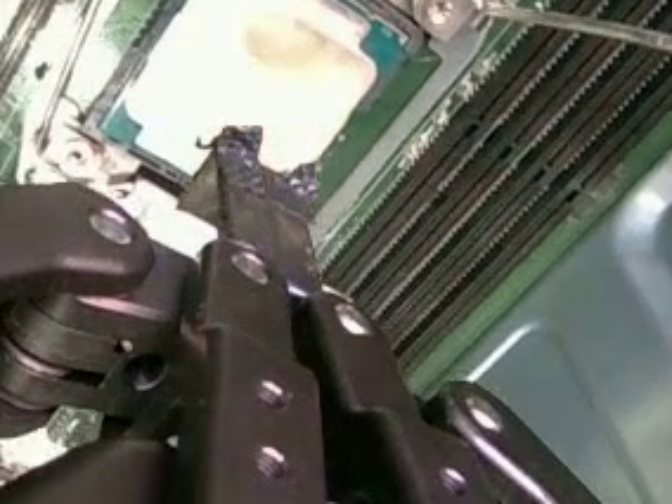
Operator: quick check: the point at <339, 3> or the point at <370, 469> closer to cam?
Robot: point at <370, 469>
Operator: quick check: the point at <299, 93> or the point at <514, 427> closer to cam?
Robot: point at <514, 427>
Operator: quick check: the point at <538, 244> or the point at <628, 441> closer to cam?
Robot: point at <628, 441>
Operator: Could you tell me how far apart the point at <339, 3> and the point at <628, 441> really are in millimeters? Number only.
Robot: 106
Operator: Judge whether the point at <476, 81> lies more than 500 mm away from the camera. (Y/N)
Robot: N
